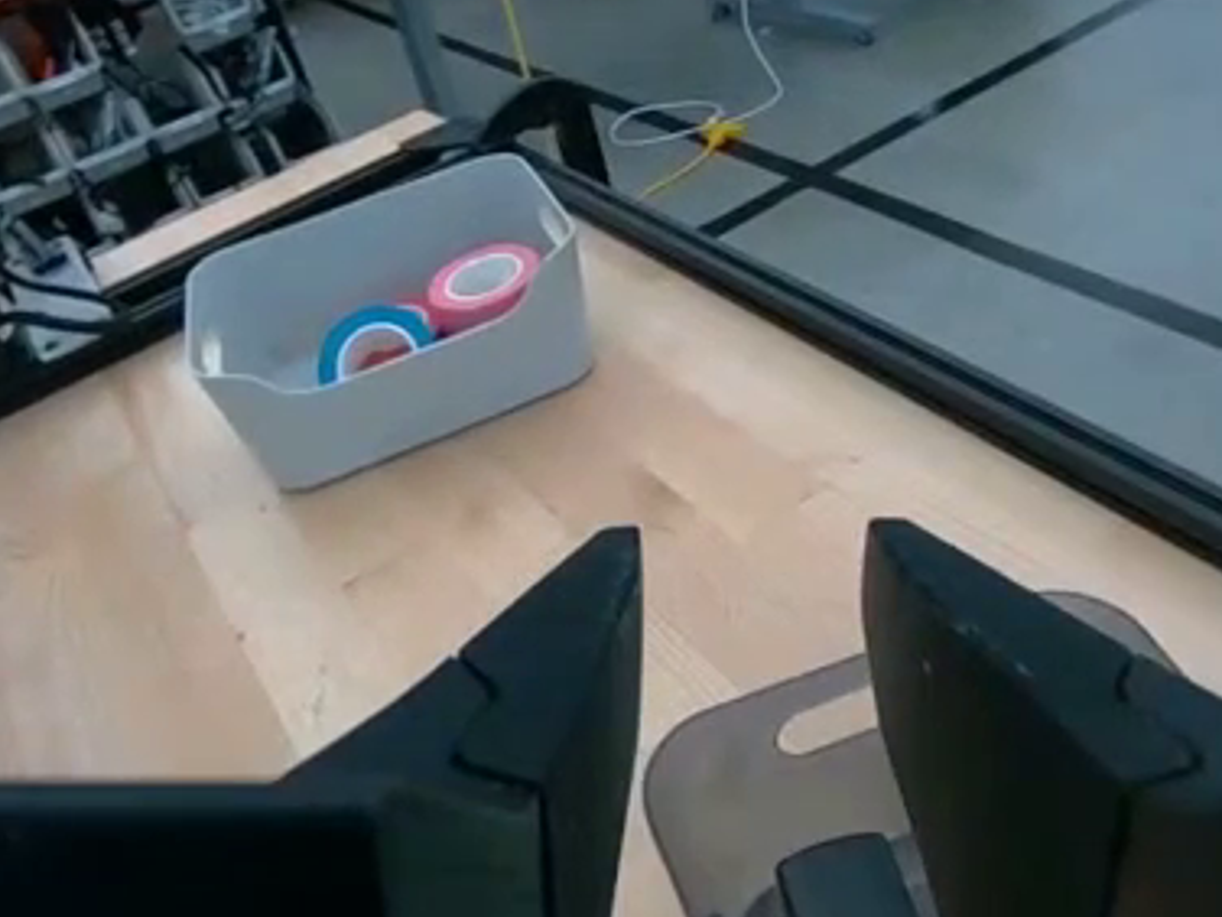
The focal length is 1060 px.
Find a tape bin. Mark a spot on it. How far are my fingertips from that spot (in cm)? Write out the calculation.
Where the fingertips would meet: pixel (750, 565), depth: about 10.9 cm
Tape bin: pixel (277, 284), depth: about 59.2 cm
Ahead = object depth - fingertip depth = 59.2 - 10.9 = 48.3 cm
Right of the fingertips: about -21.9 cm
Down from the fingertips: about -7.6 cm
Total distance = sqrt(ahead^2 + right^2 + down^2) = sqrt(48.3^2 + (-21.9)^2 + (-7.6)^2) = 53.6 cm
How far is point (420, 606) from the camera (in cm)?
44.9
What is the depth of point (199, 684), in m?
0.440
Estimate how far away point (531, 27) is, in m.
3.831
